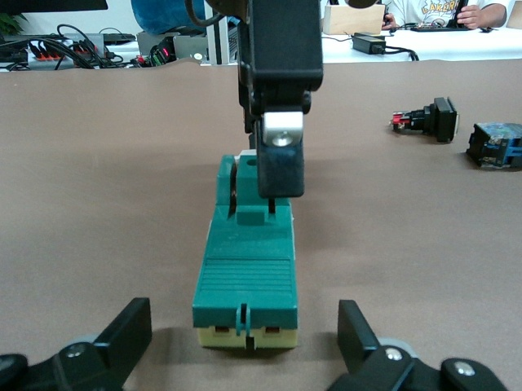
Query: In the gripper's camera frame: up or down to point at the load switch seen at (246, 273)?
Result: up
